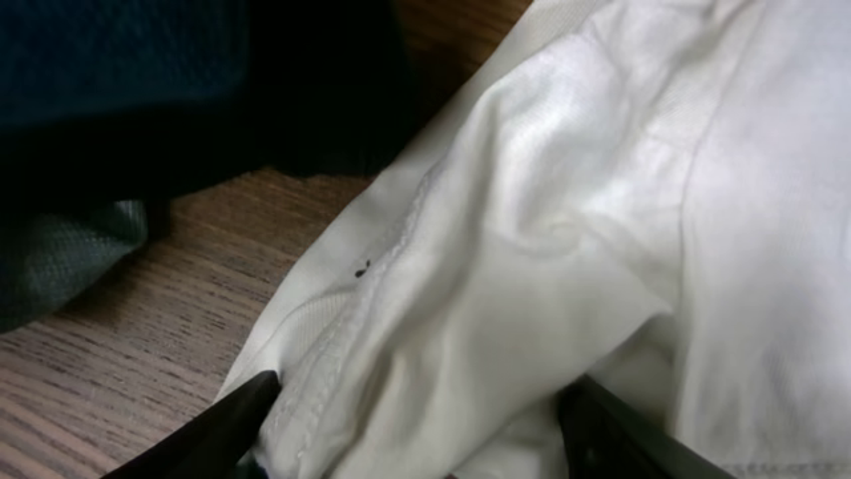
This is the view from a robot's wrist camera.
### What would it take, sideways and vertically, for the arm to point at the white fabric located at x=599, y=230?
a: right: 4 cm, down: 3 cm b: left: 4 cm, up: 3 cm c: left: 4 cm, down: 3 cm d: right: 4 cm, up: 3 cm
d: right: 4 cm, up: 3 cm

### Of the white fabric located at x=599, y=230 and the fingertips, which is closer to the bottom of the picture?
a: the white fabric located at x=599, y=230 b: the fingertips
b: the fingertips

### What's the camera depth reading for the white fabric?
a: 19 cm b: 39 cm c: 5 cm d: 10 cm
d: 10 cm

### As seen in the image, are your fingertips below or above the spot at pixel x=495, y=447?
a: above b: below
a: above

